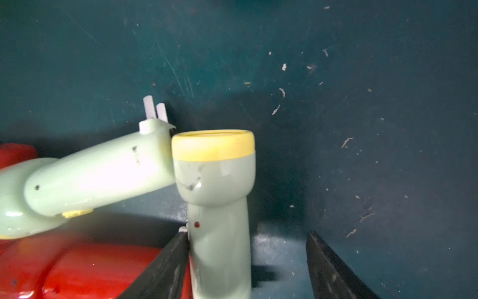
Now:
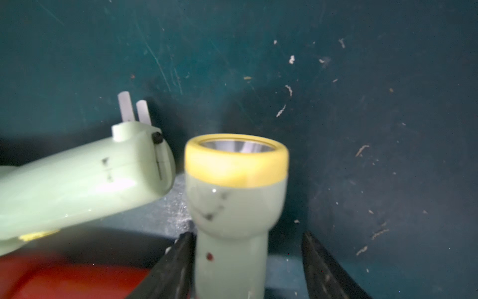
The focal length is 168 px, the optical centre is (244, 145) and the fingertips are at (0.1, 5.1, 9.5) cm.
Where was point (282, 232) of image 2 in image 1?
[278, 216]
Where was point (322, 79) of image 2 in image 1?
[310, 82]
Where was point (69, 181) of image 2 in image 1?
[106, 165]
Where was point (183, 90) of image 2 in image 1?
[194, 94]
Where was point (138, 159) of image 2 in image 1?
[159, 147]
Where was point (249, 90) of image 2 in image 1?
[248, 93]
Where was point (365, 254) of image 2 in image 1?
[354, 236]
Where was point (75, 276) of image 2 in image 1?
[101, 252]
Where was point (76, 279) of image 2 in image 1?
[102, 255]
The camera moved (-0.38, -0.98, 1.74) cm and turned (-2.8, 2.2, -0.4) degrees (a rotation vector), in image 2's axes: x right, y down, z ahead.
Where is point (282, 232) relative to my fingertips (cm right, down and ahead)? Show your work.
Match in image 1: (278, 216)
Lens distortion: small
Corrected for the turn = (278, 216) rotated by (2.8, -2.2, 0.4) degrees = (270, 206)
Parallax in y = 206 - 232 = -26 px
Pixels from centre = 206 - 145 = 61 px
Depth = (focal length · move down - pixels from centre · move ahead) / parallax = (168 · (-0.98) - 61 · 1.74) / (-26) = (-164.64 - 106.14) / (-26) = -270.78 / (-26) = 10.4 cm
Right of the camera ≈ 2.3 cm
Down from the camera ≈ 5.0 cm
From the fingertips = (right, down, depth) - fingertips = (2.3, 5.0, 10.4) - (0.1, 5.1, 9.5) = (2.2, -0.1, 0.9) cm
Between the fingers? maybe
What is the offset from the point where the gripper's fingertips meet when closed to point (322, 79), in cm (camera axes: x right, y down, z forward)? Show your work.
Match in image 1: (310, 82)
Lens distortion: small
Corrected for the turn = (310, 82) rotated by (2.8, -2.2, 0.4) degrees = (304, 74)
Parallax in x = 304 - 322 = -18 px
Pixels from centre = 304 - 244 = 60 px
Depth = (focal length · move right - pixels from centre · move ahead) / parallax = (168 · (-0.38) - 60 · 1.74) / (-18) = (-63.84 - 104.4) / (-18) = -168.24 / (-18) = 9.3 cm
Right of the camera ≈ 4.3 cm
Down from the camera ≈ -3.4 cm
From the fingertips = (right, down, depth) - fingertips = (4.3, -3.4, 9.3) - (0.1, 5.1, 9.5) = (4.2, -8.5, -0.2) cm
Between the fingers? no
